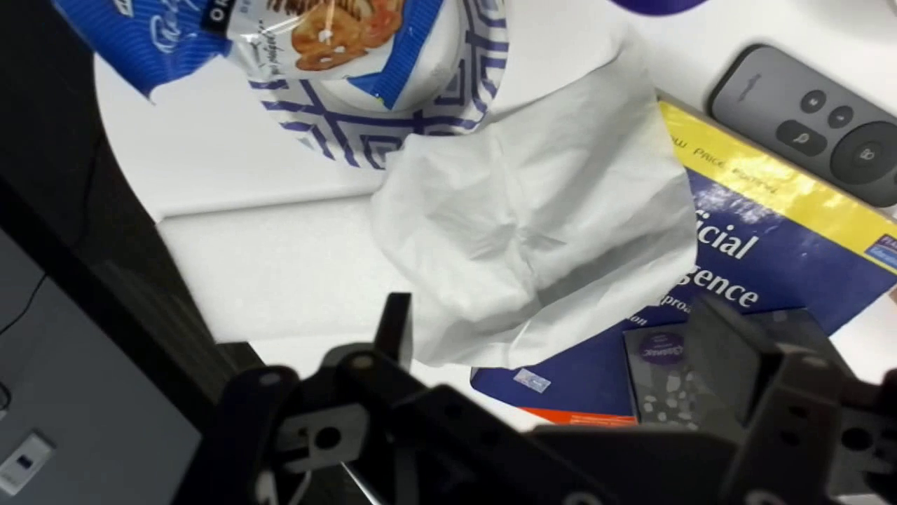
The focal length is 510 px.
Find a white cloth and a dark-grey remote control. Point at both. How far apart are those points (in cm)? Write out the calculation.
White cloth: pixel (534, 211), depth ≈ 34.3 cm
Dark-grey remote control: pixel (776, 100), depth ≈ 29.3 cm
Difference across the image ≈ 14.2 cm
Depth difference = 34.3 - 29.3 = 5.0 cm
Distance = sqrt(difference across the image^2 + depth difference^2) = sqrt(14.2^2 + 5.0^2) = 15.1 cm
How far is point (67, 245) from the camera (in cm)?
139.5
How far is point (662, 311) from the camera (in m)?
0.334
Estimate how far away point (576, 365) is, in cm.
36.5
